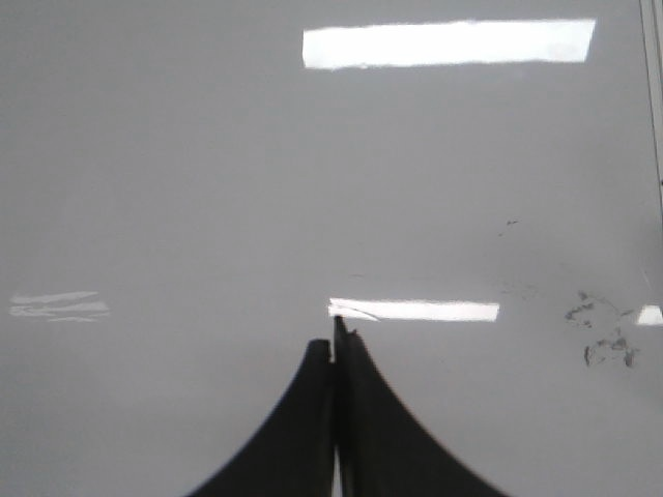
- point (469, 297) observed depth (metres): 0.408
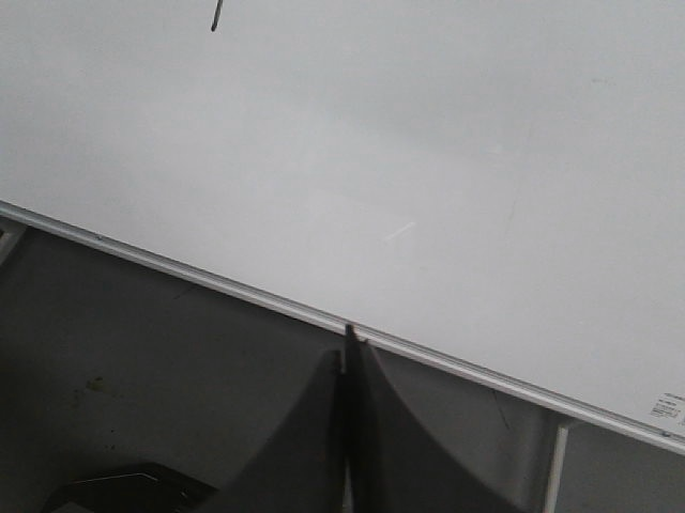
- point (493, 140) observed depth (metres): 0.343
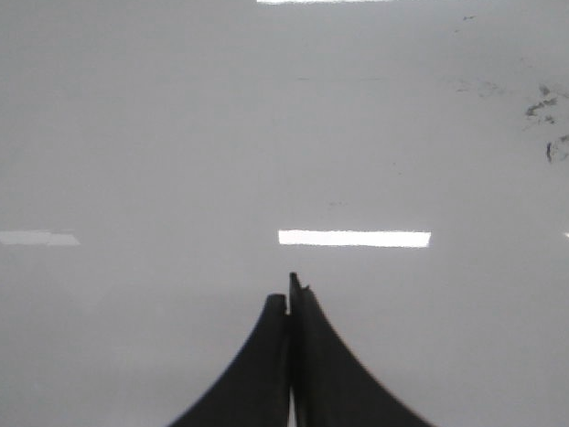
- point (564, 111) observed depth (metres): 0.322
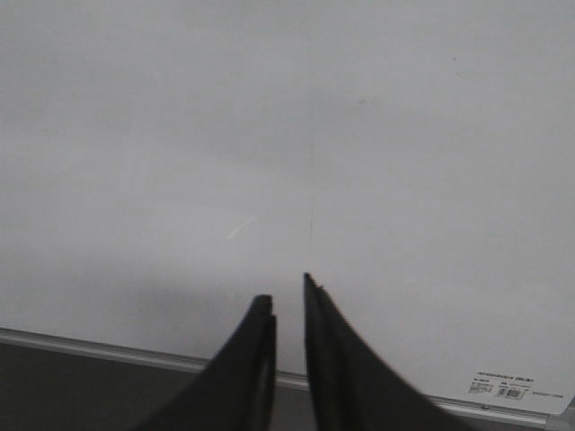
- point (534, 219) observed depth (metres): 0.299
